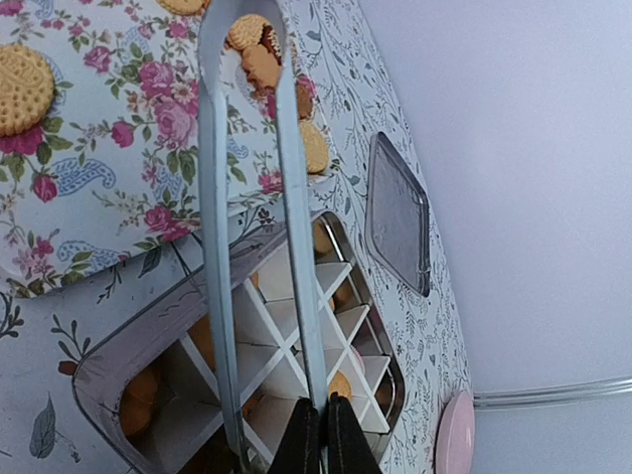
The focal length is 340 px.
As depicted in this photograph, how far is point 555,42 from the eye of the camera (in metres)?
0.414

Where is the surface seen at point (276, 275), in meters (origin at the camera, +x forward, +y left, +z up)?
(0.192, 0.022, -0.022)

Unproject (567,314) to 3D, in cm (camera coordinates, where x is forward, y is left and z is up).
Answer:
(55.4, -50.8, -15.8)

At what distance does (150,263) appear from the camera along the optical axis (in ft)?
0.553

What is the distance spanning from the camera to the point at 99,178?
0.148 meters

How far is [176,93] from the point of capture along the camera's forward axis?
19.6cm

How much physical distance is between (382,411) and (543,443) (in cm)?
59.1

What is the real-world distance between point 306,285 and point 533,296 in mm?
675

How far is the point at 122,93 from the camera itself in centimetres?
16.3

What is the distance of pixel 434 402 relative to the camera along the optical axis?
472mm

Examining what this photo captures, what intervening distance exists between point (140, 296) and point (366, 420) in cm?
16.6

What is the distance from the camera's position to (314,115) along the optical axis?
316 mm

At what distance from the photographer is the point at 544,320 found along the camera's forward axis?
58.2cm

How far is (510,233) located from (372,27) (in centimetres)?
46.7

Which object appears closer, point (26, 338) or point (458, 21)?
point (26, 338)

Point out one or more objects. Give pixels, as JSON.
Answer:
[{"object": "box", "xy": [106, 378]}]

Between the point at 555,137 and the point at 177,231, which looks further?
the point at 555,137

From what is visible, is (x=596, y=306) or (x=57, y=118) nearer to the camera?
(x=57, y=118)
